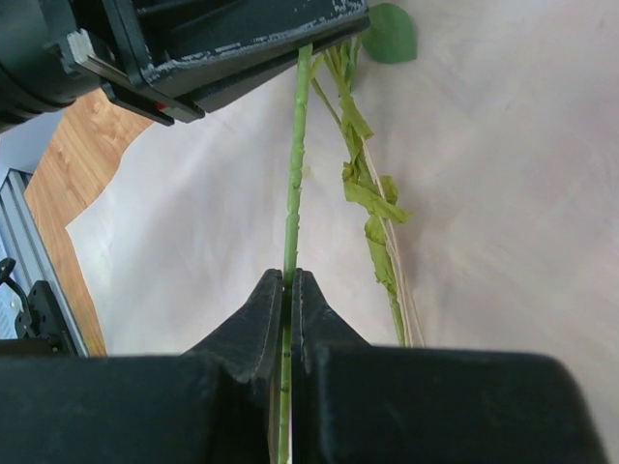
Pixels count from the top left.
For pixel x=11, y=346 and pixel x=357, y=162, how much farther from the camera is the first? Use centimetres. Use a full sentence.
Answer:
The depth gap between pixel x=357, y=162 and the farther pixel x=11, y=346 is 12.2 centimetres.
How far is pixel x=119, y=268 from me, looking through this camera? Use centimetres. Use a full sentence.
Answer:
Pixel x=119, y=268 has a depth from the camera of 37.1 centimetres.
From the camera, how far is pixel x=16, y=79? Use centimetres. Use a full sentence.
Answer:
The distance from the camera to pixel x=16, y=79 comes out to 15.4 centimetres.
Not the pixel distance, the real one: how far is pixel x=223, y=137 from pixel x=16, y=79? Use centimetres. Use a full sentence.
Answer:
Going straight from pixel x=223, y=137 to pixel x=16, y=79 covers 17.4 centimetres.
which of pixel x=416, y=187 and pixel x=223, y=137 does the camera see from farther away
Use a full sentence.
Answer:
From the camera's viewpoint, the farther of pixel x=416, y=187 and pixel x=223, y=137 is pixel x=223, y=137.
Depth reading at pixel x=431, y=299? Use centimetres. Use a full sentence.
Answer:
Pixel x=431, y=299 has a depth from the camera of 21.6 centimetres.
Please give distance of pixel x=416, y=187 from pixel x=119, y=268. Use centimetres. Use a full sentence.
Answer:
The straight-line distance between pixel x=416, y=187 and pixel x=119, y=268 is 27.8 centimetres.
